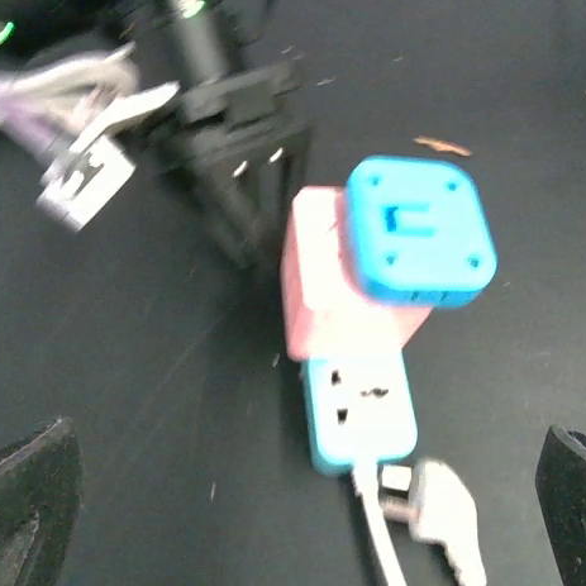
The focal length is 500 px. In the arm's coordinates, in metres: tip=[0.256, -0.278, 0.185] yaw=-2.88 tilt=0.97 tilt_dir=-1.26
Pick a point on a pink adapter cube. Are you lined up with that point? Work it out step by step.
Pink adapter cube: at (330, 319)
Spot straight below the gripper: (343, 528)
Offset right in the picture ≈ 0.000 m
Offset up in the picture ≈ 0.077 m
Picture right, in the arm's axes = (cos(yaw), sin(yaw)) = (cos(-2.88), sin(-2.88)) = (-0.966, -0.259)
Picture up, in the arm's axes = (-sin(yaw), cos(yaw)) = (0.259, -0.966)
Move = offset right × picture right + offset up × picture up = 0.000 × (-0.966, -0.259) + 0.077 × (0.259, -0.966) = (0.020, -0.074) m
Goal = tip + move = (0.256, -0.278) + (0.020, -0.074) = (0.276, -0.352) m
Length of the move = √(0.020² + (-0.074)²) = 0.077 m
Lined up (within 0.02 m)? 0.077 ≥ 0.02, so no
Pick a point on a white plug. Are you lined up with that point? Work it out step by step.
White plug: at (438, 513)
Spot straight below the gripper: (343, 528)
Offset right in the picture ≈ 0.045 m
Offset up in the picture ≈ 0.006 m
Picture right, in the arm's axes = (cos(yaw), sin(yaw)) = (cos(-2.88), sin(-2.88)) = (-0.966, -0.259)
Picture up, in the arm's axes = (-sin(yaw), cos(yaw)) = (0.259, -0.966)
Move = offset right × picture right + offset up × picture up = 0.045 × (-0.966, -0.259) + 0.006 × (0.259, -0.966) = (-0.042, -0.017) m
Goal = tip + move = (0.256, -0.278) + (-0.042, -0.017) = (0.214, -0.295) m
Length of the move = √((-0.042)² + (-0.017)²) = 0.045 m
Lined up (within 0.02 m)? 0.045 ≥ 0.02, so no
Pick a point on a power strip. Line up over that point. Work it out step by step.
Power strip: at (360, 405)
Spot straight below the gripper: (343, 528)
Offset right in the picture ≈ 0.011 m
Offset up in the picture ≈ 0.053 m
Picture right, in the arm's axes = (cos(yaw), sin(yaw)) = (cos(-2.88), sin(-2.88)) = (-0.966, -0.259)
Picture up, in the arm's axes = (-sin(yaw), cos(yaw)) = (0.259, -0.966)
Move = offset right × picture right + offset up × picture up = 0.011 × (-0.966, -0.259) + 0.053 × (0.259, -0.966) = (0.003, -0.054) m
Goal = tip + move = (0.256, -0.278) + (0.003, -0.054) = (0.259, -0.332) m
Length of the move = √(0.003² + (-0.054)²) = 0.054 m
Lined up to begin with (within 0.02 m)? 0.054 ≥ 0.02, so no
